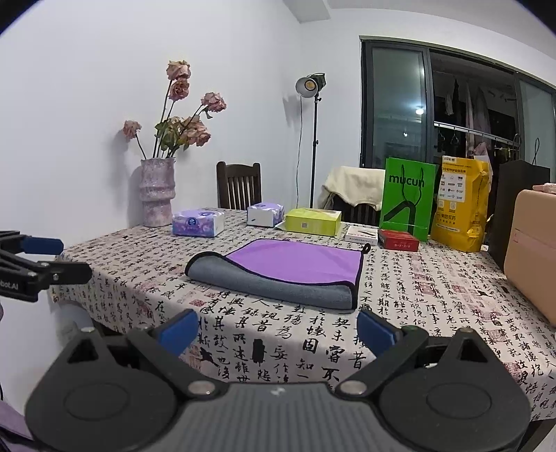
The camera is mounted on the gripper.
(1) When you look at this picture and think about how far things are from the camera, which would you say is nearer, the spot at (x=202, y=156) or the spot at (x=111, y=192)?
Solution: spot at (x=111, y=192)
(2) How far is the spot at (x=112, y=158) beyond the spot at (x=146, y=258) as seen from the camera (inches)? No need to be exact. Digits only.
Solution: 6
(3) Determine whether the spot at (x=405, y=134) or the spot at (x=204, y=296) is closer to the camera.
Solution: spot at (x=204, y=296)
